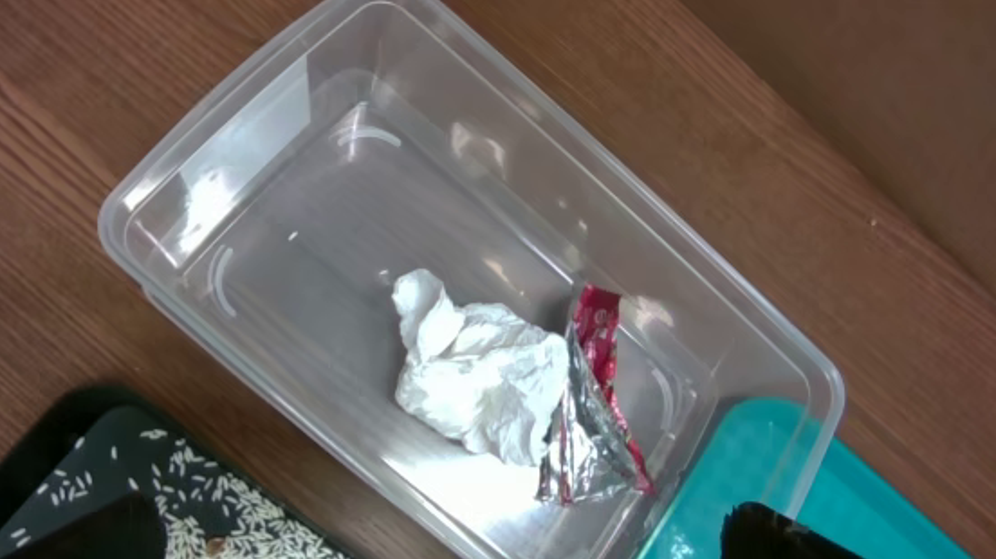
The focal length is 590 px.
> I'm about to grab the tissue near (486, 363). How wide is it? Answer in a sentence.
My estimate is 8.9 cm.
